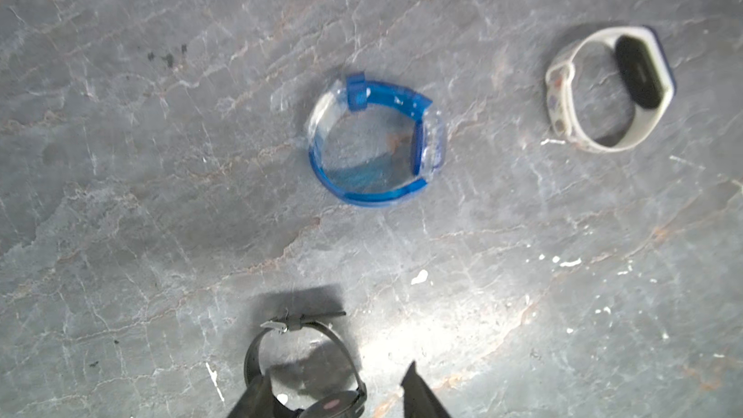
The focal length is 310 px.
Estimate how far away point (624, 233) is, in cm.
19.7
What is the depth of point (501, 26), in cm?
19.1
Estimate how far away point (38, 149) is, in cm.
18.8
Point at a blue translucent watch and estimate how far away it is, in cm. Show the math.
Position in the image: (352, 93)
Opposite edges: (308, 122), (441, 166)
Span in the image = √((441 − 308)² + (166 − 122)²) = 140 px
True span ≈ 7.7 cm
Distance from the camera = focal length × true span ÷ span in the image = 310 × 7.7 ÷ 140 = 17.1 cm
